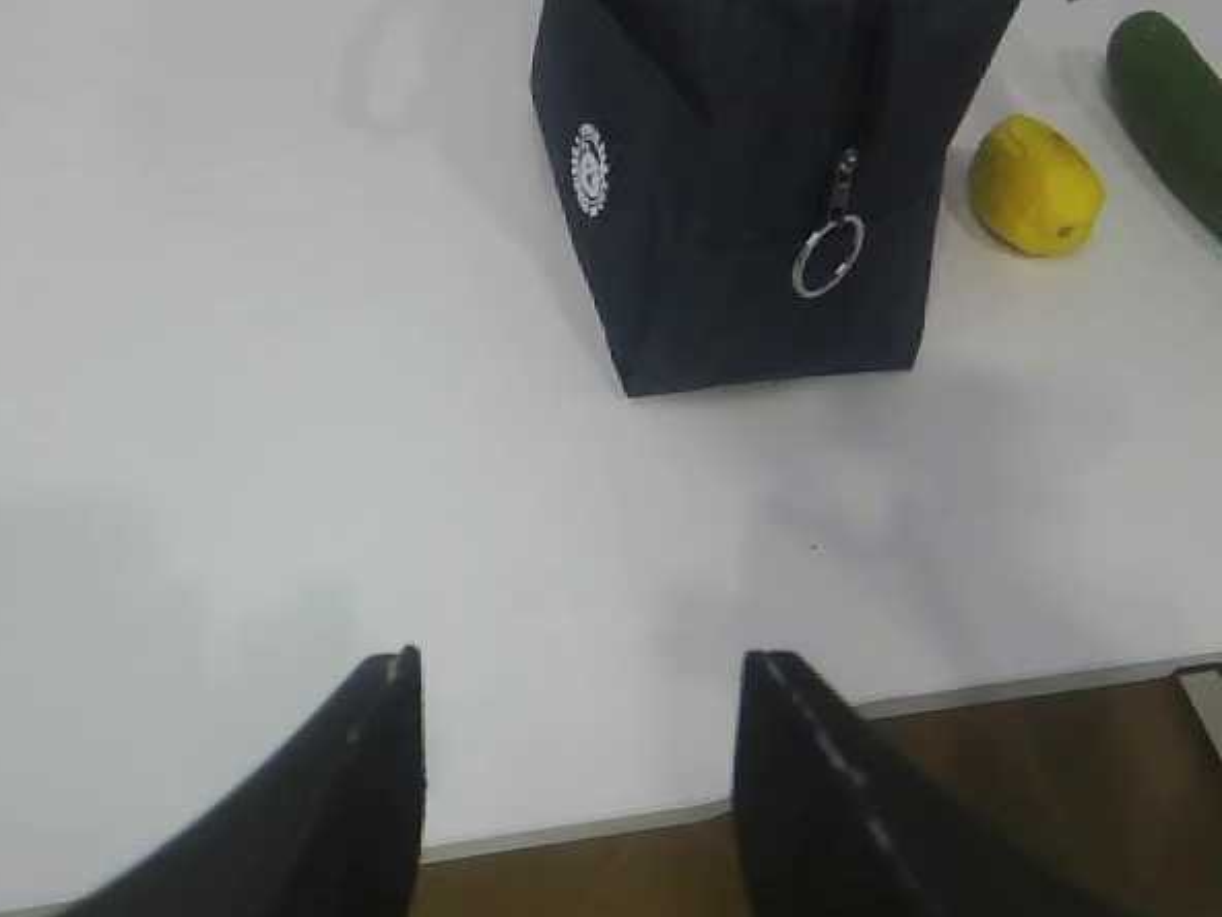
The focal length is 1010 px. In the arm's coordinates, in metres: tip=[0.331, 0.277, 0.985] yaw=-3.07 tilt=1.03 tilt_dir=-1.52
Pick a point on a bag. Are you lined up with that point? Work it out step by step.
Bag: at (760, 182)
Where the gripper would land if lowered straight down: below the image
Error right in the image ~ 0.060 m
Error up in the image ~ 0.212 m
Image right, in the arm's axes = (cos(yaw), sin(yaw)) = (cos(-3.07), sin(-3.07)) = (-0.997, -0.072)
Image up, in the arm's axes = (-sin(yaw), cos(yaw)) = (0.072, -0.997)
Move = error right * image right + error up * image up = 0.060 * (-0.997, -0.072) + 0.212 * (0.072, -0.997) = (-0.045, -0.216) m
Target = tip + move = (0.331, 0.277) + (-0.045, -0.216) = (0.286, 0.061) m
Length of the move = sqrt((-0.045)**2 + (-0.216)**2) = 0.221 m
Lined up (within 0.02 m)? 0.221 >= 0.02, so no
